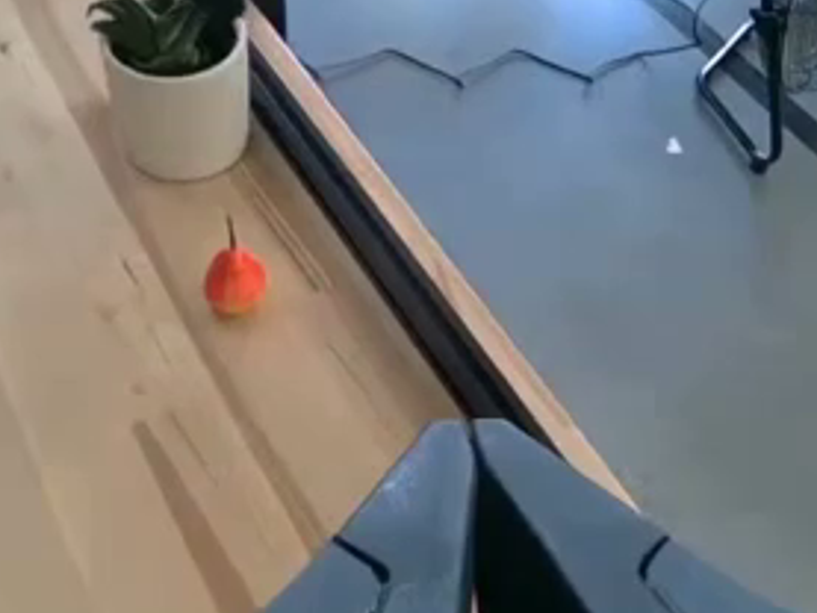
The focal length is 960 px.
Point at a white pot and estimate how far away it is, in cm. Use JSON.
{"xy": [178, 113], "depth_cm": 49.3}
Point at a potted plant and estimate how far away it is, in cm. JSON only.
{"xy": [172, 51], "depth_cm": 49.1}
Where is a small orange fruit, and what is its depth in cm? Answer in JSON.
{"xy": [237, 272], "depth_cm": 46.5}
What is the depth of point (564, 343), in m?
1.556
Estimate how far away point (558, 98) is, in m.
1.920
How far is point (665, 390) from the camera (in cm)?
151.6
